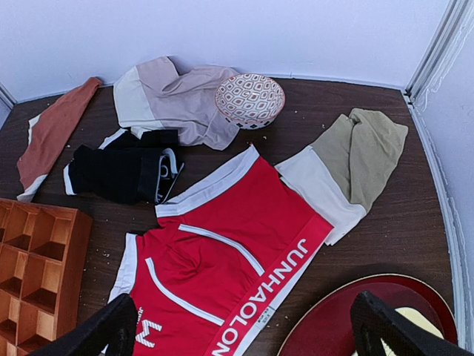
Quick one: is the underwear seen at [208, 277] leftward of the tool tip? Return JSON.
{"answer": true}
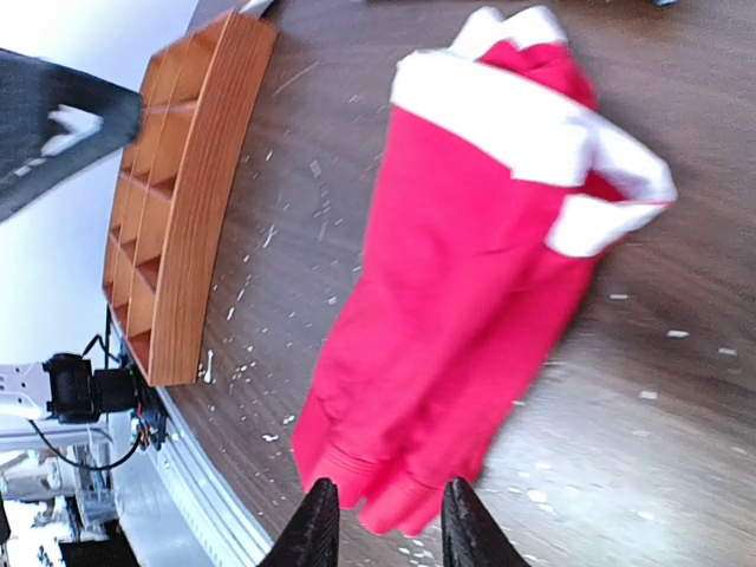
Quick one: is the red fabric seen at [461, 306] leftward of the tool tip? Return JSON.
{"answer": false}
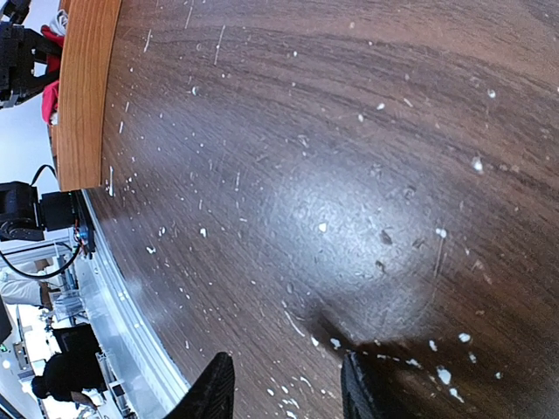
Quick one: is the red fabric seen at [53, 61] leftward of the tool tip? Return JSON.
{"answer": true}
